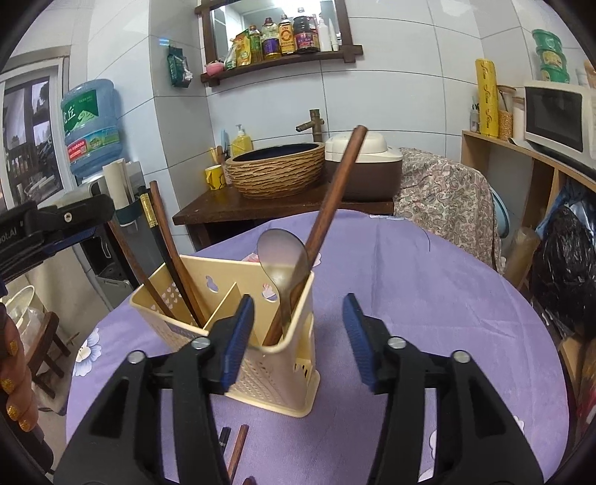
[INFO] the point at (143, 267) distance to camera: 80.4 cm.
[INFO] sensor-to-point at (213, 72) distance: 79.2 cm.
[INFO] lens-to-point at (157, 346) distance: 27.3 cm.
[INFO] viewer distance to the point at (114, 284): 74.2 cm.
[INFO] distance between the point at (157, 346) and the point at (114, 284): 74.6 cm.
[INFO] closest to lens, the point at (482, 233) or the point at (355, 111): The point at (482, 233).
